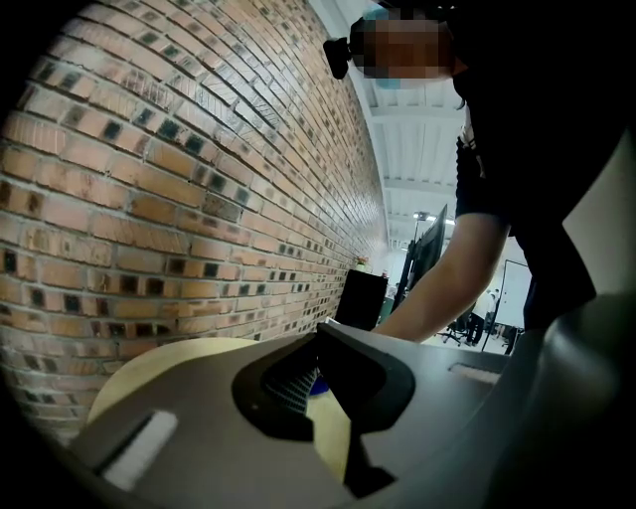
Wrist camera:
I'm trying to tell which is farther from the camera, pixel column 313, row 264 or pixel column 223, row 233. Pixel column 313, row 264, it's more distant.
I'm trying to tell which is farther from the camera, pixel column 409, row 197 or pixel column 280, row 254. Pixel column 409, row 197, it's more distant.
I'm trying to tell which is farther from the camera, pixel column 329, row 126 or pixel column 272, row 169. Pixel column 329, row 126, it's more distant.
